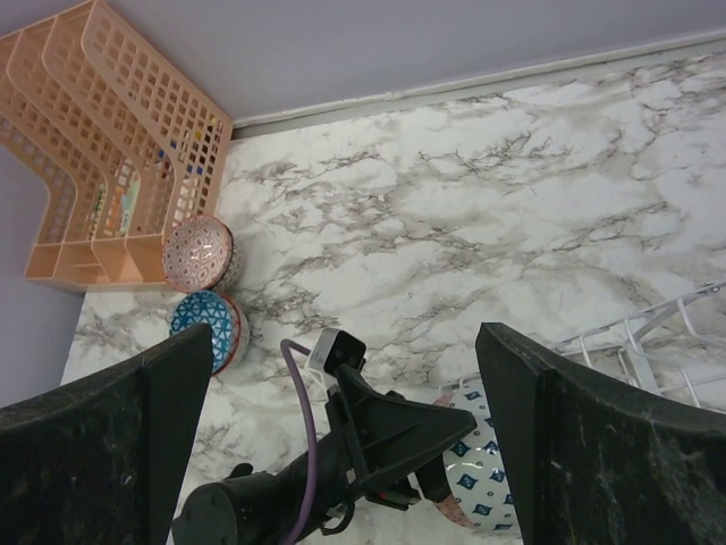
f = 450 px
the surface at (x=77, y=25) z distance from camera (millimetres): 604
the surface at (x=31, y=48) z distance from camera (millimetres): 637
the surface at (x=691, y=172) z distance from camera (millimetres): 480
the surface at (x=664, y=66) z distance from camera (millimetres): 526
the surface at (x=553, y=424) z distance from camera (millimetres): 92
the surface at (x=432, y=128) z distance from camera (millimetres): 633
